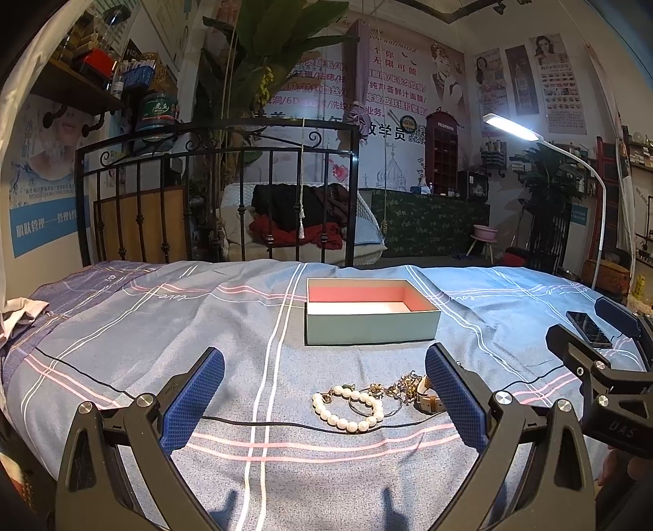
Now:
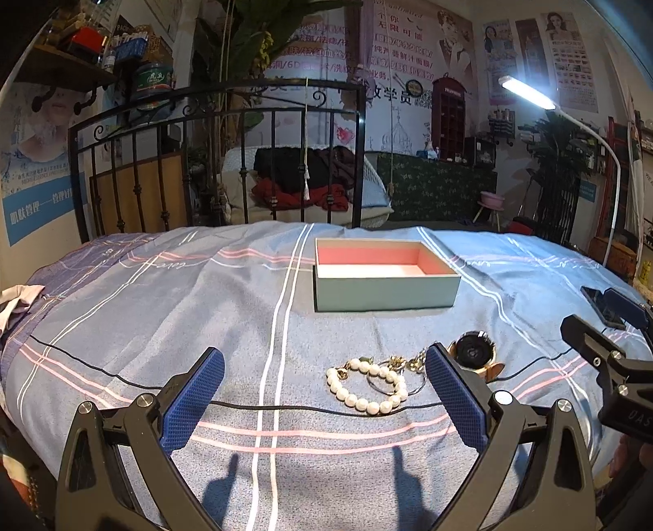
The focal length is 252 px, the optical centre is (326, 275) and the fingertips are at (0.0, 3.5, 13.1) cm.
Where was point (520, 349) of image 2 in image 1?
[497, 375]
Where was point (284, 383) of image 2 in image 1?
[275, 404]
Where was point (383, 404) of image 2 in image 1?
[361, 423]
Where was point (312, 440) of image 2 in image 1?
[297, 450]
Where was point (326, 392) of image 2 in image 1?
[311, 413]
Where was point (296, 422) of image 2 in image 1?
[284, 436]
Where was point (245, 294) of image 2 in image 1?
[242, 328]
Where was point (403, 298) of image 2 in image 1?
[386, 332]
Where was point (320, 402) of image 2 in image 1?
[306, 420]
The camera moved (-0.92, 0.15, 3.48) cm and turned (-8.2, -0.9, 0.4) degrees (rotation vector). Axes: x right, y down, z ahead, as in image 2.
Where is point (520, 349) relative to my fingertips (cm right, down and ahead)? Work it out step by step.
Match in image 1: (497, 375)
Lens distortion: too large to triangulate
Depth: about 21.7 cm
Right of the camera: about 22.6 cm
Down from the camera: about 8.5 cm
From the fingertips = (right, down, depth) - fingertips = (22.6, 8.5, 21.7) - (0.0, 3.5, 13.1) = (22.6, 5.0, 8.6) cm
If I closed now, would that point be between the fingertips? no
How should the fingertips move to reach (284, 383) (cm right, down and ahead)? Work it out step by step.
Match in image 1: (275, 404)
Lens distortion: too large to triangulate
Depth: about 19.1 cm
Right of the camera: about -3.4 cm
Down from the camera: about 8.9 cm
From the fingertips = (right, down, depth) - fingertips = (-3.4, 8.9, 19.1) - (0.0, 3.5, 13.1) = (-3.4, 5.4, 6.0) cm
If I closed now, would that point be between the fingertips? no
